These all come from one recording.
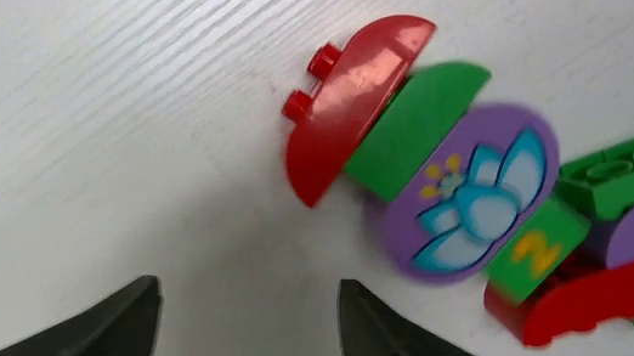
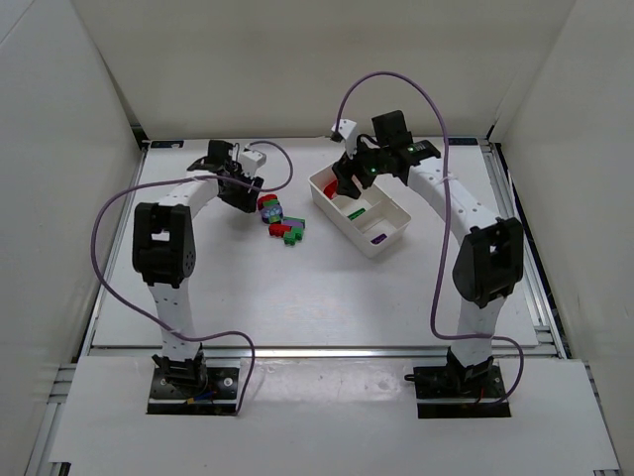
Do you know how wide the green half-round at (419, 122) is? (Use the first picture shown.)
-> 1.9cm.
